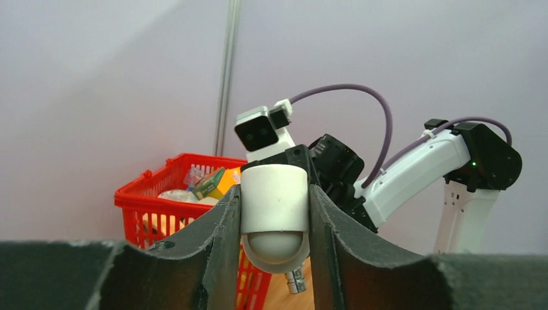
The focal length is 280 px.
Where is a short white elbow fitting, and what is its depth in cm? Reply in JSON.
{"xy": [274, 230], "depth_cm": 12.1}
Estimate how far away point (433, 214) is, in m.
0.774
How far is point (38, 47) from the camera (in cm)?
52.6
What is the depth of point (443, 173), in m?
0.405
